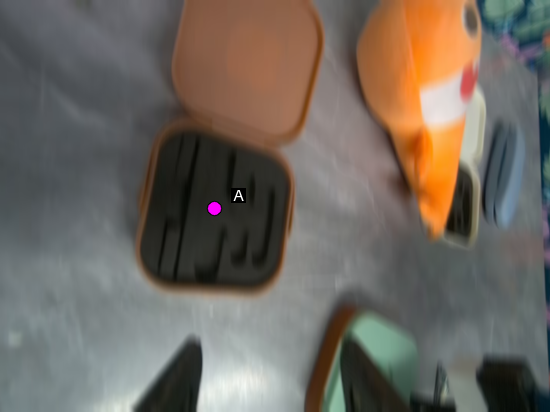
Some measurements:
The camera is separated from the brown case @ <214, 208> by 0.183 m.
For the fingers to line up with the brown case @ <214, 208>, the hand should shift 0.045 m left.
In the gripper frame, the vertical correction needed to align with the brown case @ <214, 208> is 0.003 m up.
